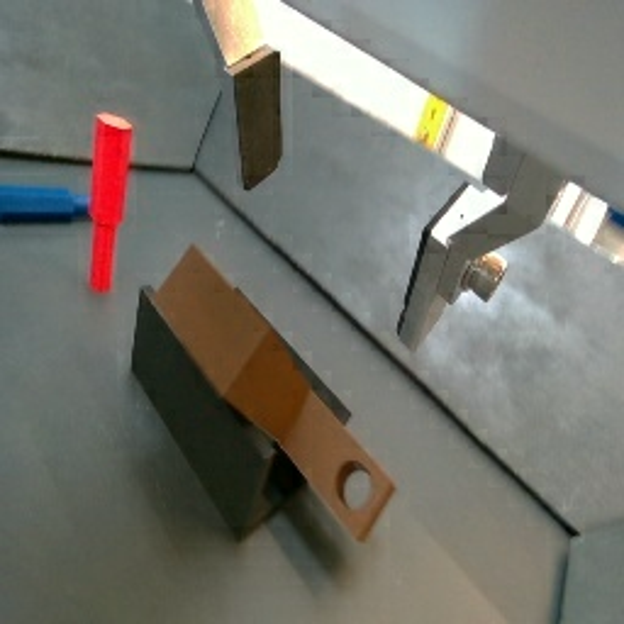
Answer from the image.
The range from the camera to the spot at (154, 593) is 17.0 centimetres.
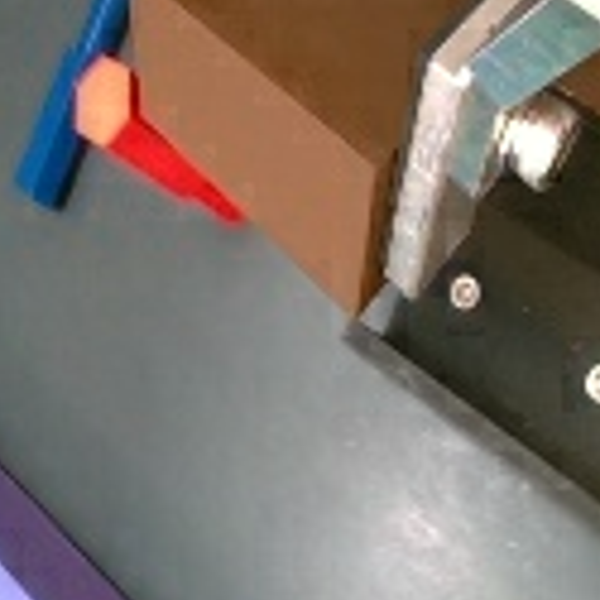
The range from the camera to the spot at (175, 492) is 31.8 centimetres.
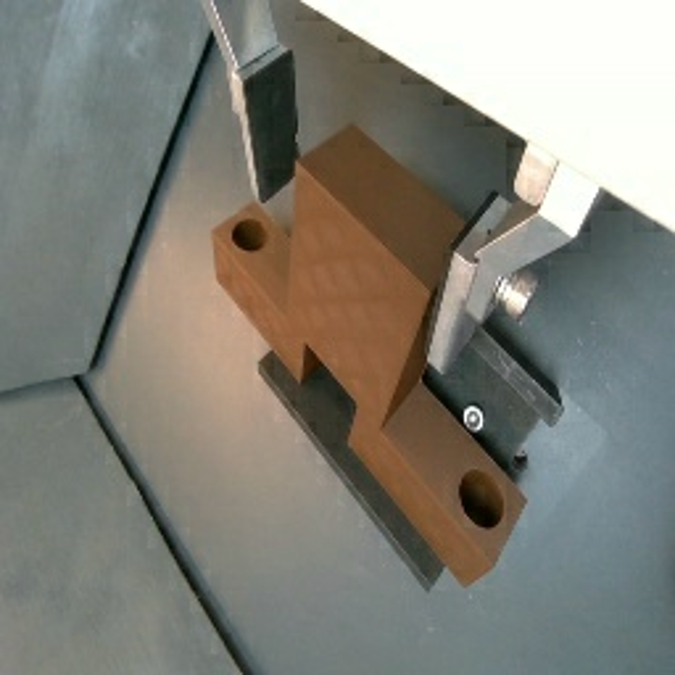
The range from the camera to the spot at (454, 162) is 20.9 centimetres.
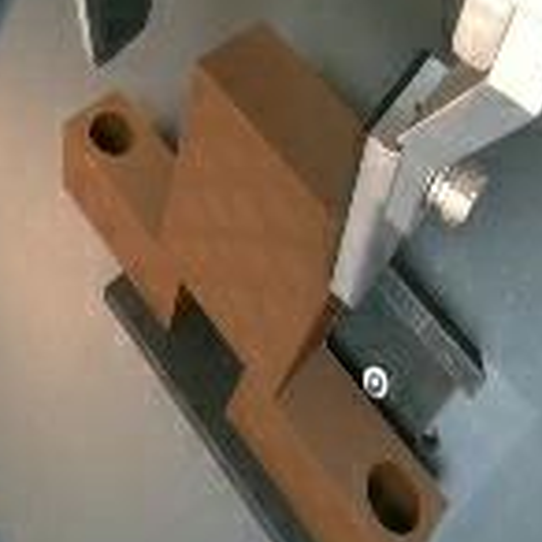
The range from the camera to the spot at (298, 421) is 20.4 centimetres.
